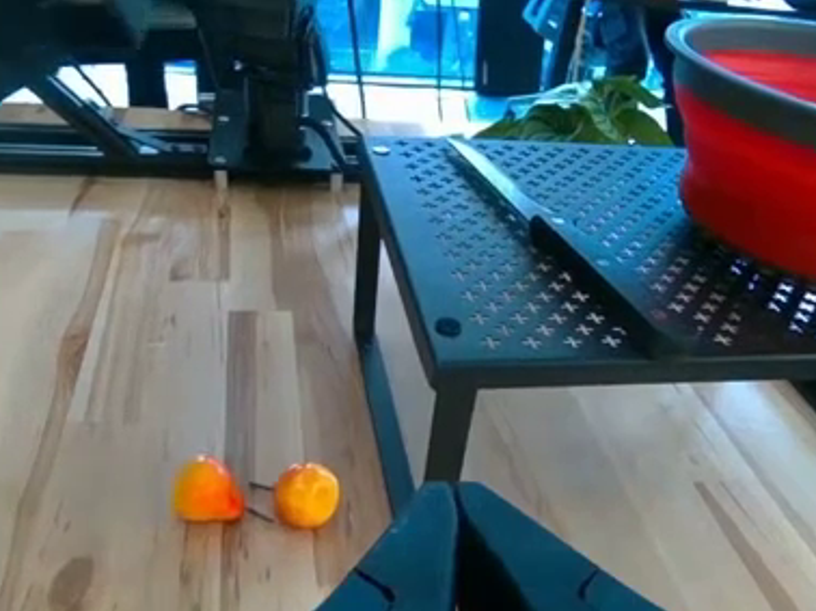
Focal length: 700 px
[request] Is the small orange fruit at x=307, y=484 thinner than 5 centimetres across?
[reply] yes
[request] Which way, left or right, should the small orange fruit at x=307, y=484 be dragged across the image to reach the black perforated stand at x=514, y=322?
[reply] right
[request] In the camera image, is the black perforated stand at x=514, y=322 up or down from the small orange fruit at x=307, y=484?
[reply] up
